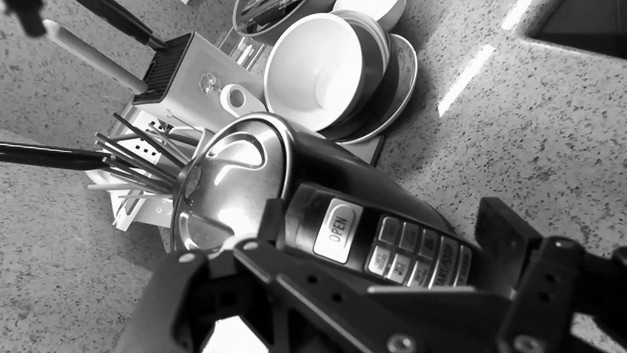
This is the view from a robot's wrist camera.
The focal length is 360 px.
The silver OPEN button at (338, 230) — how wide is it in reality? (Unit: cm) 1.7
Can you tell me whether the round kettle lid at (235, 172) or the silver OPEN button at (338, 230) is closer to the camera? silver OPEN button
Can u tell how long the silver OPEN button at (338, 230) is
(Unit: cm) 2.9
